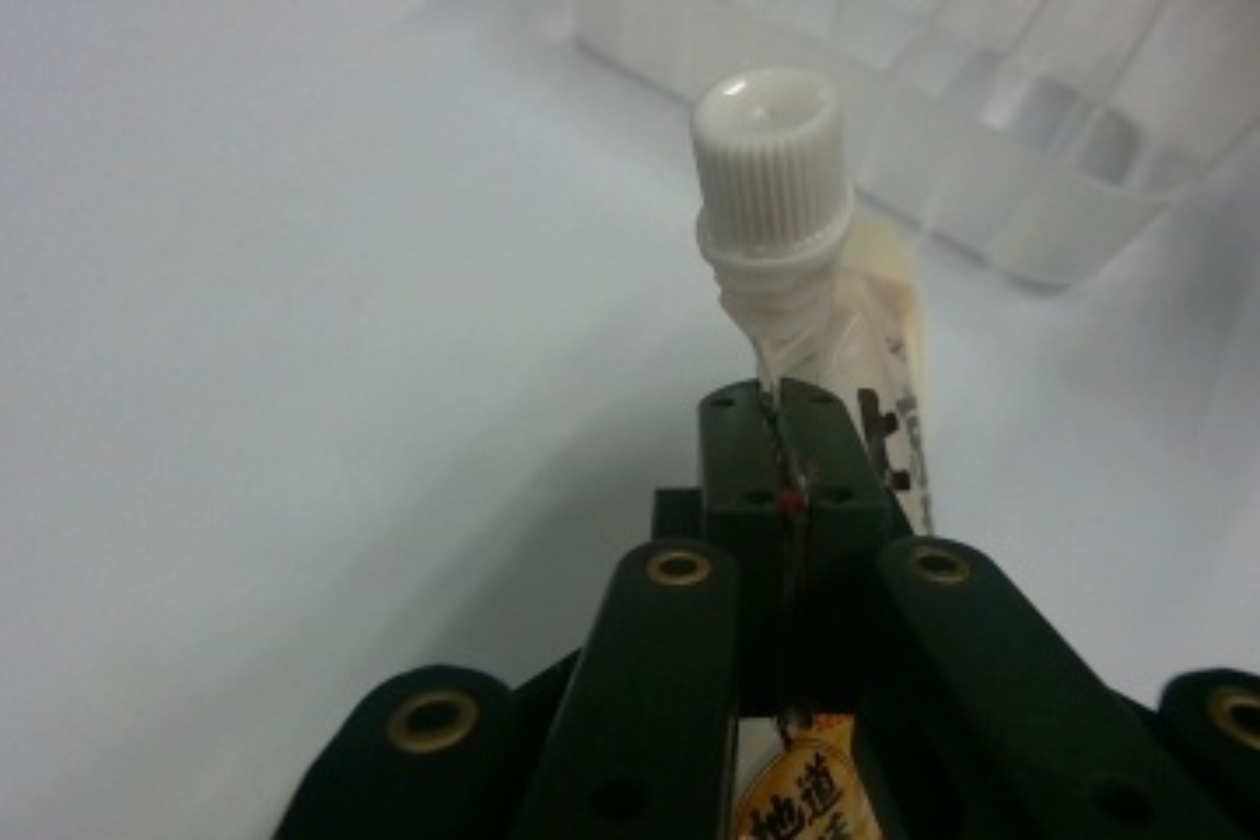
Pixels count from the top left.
width (the white cap): 1.7 centimeters
the white cap length estimate: 2.4 centimeters
the white cap camera distance: 8.8 centimeters
